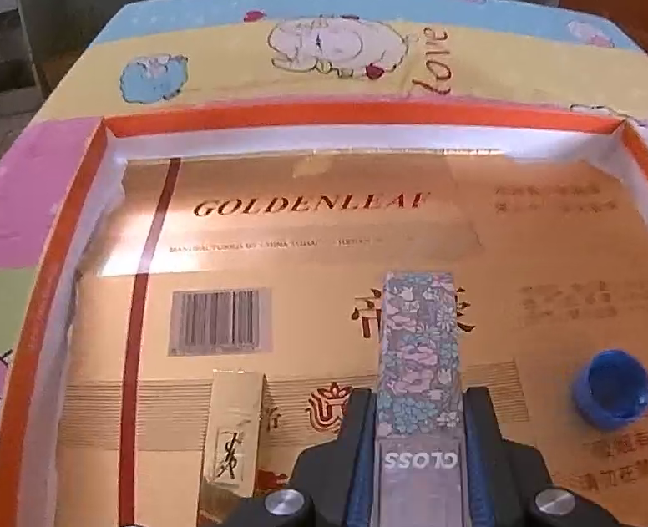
Checking the spot at [498, 13] against the spot at [153, 205], the one with less depth is the spot at [153, 205].
A string stretched from the spot at [498, 13] to the spot at [617, 110] would measure 18.0 centimetres.
As far as I can tell, the spot at [329, 194] is 24.9 centimetres from the camera.
The spot at [91, 355] and the spot at [178, 56] differ in depth, and the closer of them is the spot at [91, 355].
